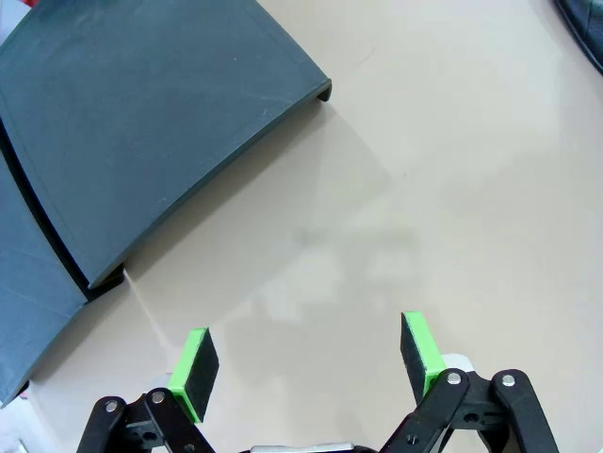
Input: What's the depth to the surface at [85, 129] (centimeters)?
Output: around 19.9 centimeters
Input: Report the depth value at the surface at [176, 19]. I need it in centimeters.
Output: around 19.0 centimeters
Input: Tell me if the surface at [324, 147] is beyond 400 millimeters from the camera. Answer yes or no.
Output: no
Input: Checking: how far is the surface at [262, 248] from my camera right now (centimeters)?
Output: around 25.3 centimeters
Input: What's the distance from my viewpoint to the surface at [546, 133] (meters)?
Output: around 0.223 meters
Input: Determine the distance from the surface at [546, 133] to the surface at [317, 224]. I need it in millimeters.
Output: around 207 millimeters
